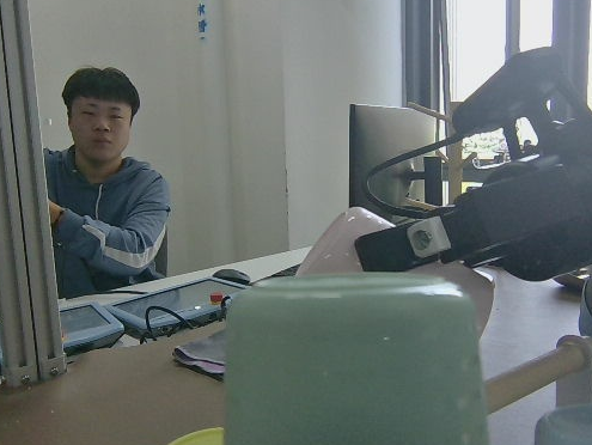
I need the actual distance from the spot at pixel x=354, y=373 to the spot at pixel x=14, y=67, not the on-screen one.
Approximately 656 mm.
I need the actual distance from the spot at pixel x=102, y=379 to the spot at pixel x=386, y=136, not the on-screen one.
Approximately 768 mm.
I need the actual distance from the spot at pixel x=28, y=442 to the spot at pixel x=38, y=370, not the on-screen one.
Approximately 142 mm.
Which object, the spot at pixel x=38, y=370 or the spot at pixel x=28, y=442, has more distance to the camera?
The spot at pixel x=38, y=370.
